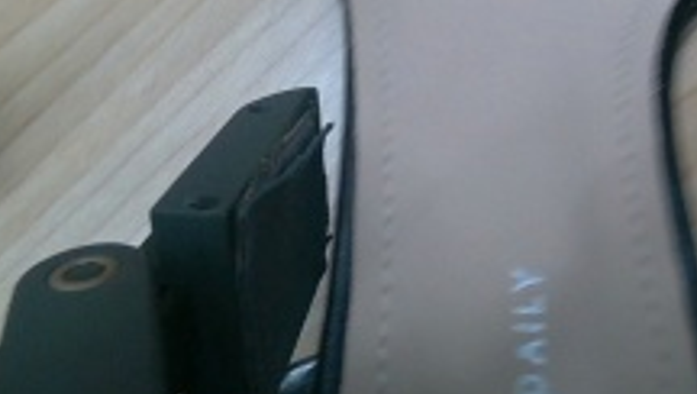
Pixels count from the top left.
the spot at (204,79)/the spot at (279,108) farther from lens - the spot at (204,79)
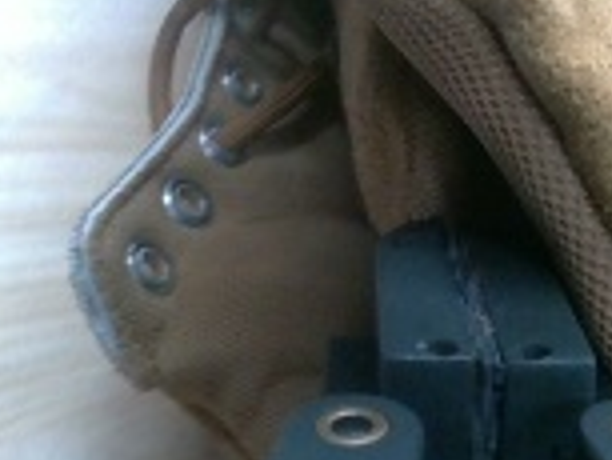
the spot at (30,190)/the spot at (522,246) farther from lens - the spot at (30,190)
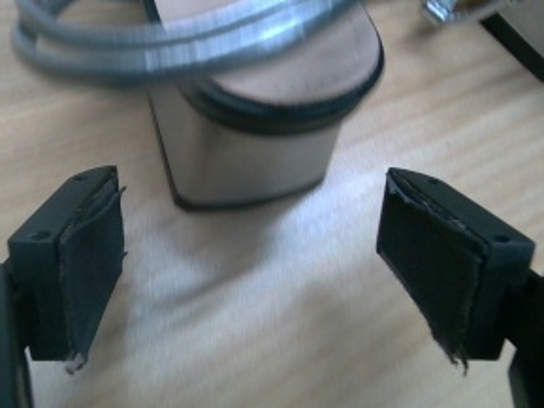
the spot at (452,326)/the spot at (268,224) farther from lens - the spot at (268,224)
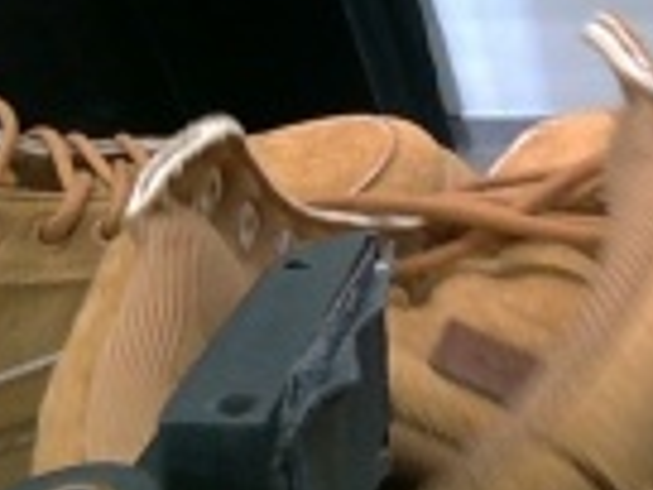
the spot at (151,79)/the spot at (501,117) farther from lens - the spot at (501,117)
